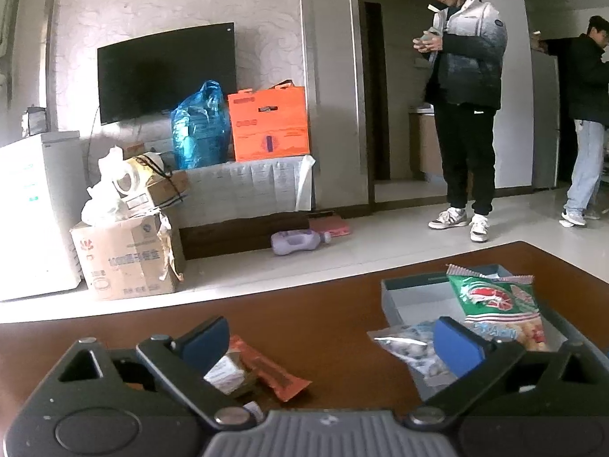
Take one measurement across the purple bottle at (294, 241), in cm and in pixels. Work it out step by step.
Real size ≈ 35.3 cm
Opposite edges: (272, 245), (330, 235)
Apparent size = √((330 - 272)² + (245 - 235)²) = 59 px
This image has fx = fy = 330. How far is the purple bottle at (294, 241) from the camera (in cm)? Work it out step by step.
Depth = focal length · real size / apparent size = 330 · 35.3 / 59 = 197.4 cm
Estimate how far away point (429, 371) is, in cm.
22.9
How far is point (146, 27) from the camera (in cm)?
168.7
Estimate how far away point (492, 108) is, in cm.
167.3
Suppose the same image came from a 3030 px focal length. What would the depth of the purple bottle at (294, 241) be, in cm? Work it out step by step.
Depth = focal length · real size / apparent size = 3030 · 35.3 / 59 = 1812.9 cm
